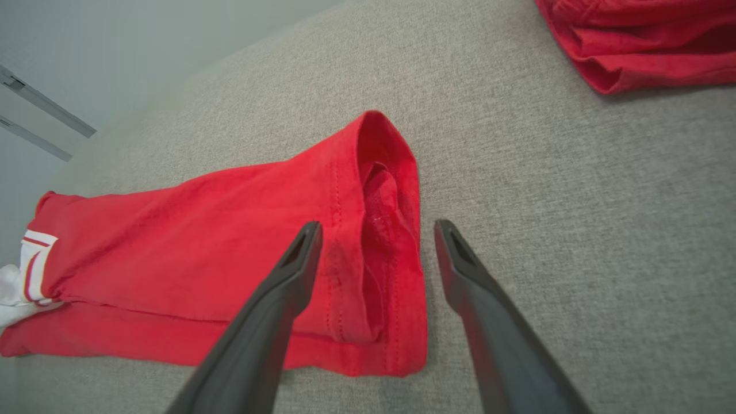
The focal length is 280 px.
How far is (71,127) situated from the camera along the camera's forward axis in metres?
0.804

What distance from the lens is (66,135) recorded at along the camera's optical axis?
2.601 feet

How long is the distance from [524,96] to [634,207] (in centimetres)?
7.5

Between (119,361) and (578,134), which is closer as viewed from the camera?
(578,134)

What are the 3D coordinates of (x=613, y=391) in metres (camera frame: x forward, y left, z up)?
(0.093, -0.086, -0.065)

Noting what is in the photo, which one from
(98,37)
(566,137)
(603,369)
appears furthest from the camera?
(98,37)

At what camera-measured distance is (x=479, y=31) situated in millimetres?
187

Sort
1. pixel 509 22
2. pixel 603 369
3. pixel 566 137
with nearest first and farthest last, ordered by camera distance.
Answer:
pixel 603 369
pixel 566 137
pixel 509 22

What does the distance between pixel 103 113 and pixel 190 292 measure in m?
0.934

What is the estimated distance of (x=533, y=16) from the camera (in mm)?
176

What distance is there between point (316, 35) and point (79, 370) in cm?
35.4

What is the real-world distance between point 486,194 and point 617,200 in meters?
0.051

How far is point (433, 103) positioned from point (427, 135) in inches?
0.94

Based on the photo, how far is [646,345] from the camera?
0.094 meters

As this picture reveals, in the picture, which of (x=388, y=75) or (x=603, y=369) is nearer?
(x=603, y=369)

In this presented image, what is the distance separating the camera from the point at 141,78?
0.662 metres

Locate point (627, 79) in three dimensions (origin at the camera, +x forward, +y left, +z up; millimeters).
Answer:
(118, -114, 55)

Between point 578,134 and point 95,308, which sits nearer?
point 578,134

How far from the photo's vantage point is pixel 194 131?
0.278 metres

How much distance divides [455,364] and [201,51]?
741mm

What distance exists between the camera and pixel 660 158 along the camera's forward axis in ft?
0.373

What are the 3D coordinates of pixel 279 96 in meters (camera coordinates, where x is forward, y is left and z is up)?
(0.243, 0.076, 0.094)

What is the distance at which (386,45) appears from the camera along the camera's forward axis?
0.719 ft
